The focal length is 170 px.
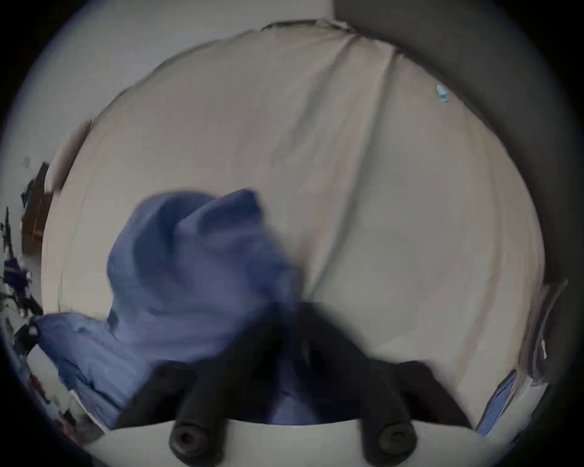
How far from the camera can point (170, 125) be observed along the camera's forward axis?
0.149 meters

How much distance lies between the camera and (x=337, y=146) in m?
0.118

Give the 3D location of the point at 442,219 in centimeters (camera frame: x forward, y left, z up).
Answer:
(9.8, -11.3, 1.1)

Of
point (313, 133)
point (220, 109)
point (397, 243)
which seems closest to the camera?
point (397, 243)

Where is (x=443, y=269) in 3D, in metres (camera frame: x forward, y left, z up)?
(0.091, -0.107, -0.025)

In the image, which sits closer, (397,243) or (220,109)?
(397,243)

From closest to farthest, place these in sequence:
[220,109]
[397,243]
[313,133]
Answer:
[397,243]
[313,133]
[220,109]

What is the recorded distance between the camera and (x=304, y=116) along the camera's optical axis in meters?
0.130

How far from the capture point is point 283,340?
3.19 inches

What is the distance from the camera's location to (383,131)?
12.1 cm

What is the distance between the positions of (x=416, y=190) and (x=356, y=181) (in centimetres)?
4.9

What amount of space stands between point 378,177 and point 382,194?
0.046 feet

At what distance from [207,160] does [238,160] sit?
0.096ft

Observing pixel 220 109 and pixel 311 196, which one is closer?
pixel 311 196

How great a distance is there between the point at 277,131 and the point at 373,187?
0.289ft

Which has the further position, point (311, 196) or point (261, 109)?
point (261, 109)

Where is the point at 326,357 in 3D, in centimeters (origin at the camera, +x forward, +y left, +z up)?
(5.8, -1.4, -5.0)

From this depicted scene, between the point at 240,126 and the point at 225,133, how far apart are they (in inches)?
0.61

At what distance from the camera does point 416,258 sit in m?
0.096

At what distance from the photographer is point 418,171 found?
4.29 inches

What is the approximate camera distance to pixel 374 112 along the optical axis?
12.7cm

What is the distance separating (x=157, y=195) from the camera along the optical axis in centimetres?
12.3

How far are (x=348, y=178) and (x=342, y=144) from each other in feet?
0.101
